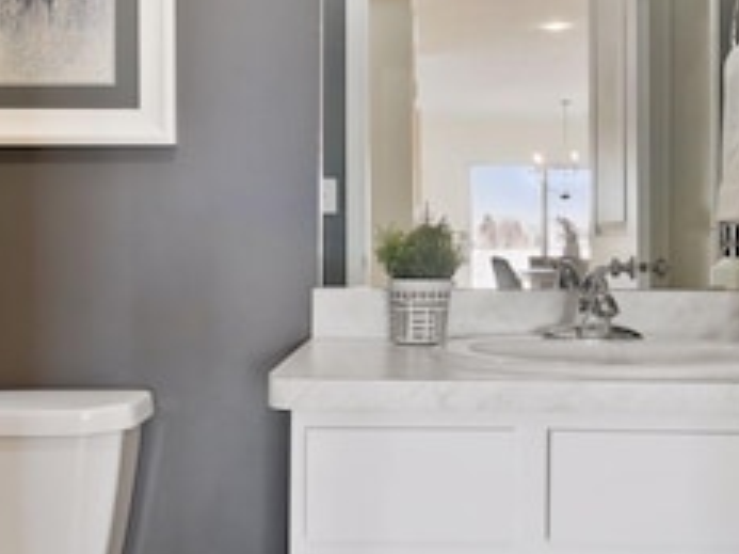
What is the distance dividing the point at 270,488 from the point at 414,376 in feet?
2.15

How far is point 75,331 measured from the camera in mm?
1941

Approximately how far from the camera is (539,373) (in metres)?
1.44

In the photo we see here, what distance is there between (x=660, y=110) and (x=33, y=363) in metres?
1.24

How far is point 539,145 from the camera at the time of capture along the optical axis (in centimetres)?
189

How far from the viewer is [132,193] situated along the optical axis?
1.93 metres

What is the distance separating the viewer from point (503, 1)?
190 cm

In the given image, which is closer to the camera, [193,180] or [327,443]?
[327,443]

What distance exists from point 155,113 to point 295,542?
2.93 ft

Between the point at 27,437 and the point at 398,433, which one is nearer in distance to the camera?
the point at 398,433

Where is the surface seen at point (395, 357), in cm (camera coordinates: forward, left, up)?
(164, -4, -13)

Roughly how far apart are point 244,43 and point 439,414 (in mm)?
902

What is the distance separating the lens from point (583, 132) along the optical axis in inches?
74.1

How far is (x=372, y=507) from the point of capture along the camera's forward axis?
1350 millimetres

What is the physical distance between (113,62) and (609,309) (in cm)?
100

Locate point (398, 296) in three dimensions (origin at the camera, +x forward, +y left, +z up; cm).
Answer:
(179, -5, -3)

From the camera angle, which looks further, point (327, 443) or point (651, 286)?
point (651, 286)

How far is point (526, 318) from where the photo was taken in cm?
192

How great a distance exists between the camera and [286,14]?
192 cm

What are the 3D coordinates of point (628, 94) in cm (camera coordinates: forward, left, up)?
(188, -48, 33)

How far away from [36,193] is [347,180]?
573 millimetres
